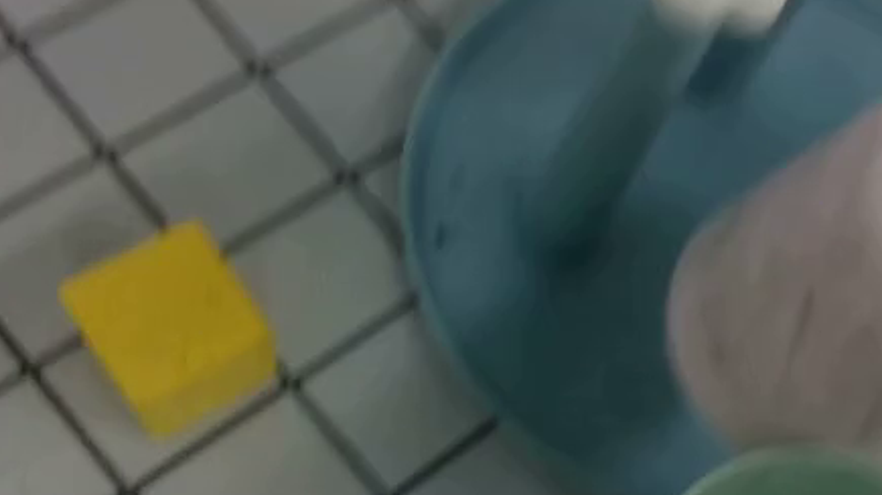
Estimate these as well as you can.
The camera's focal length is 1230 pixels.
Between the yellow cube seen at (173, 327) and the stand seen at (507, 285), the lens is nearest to the yellow cube.
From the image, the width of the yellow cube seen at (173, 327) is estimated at 4.0 cm.
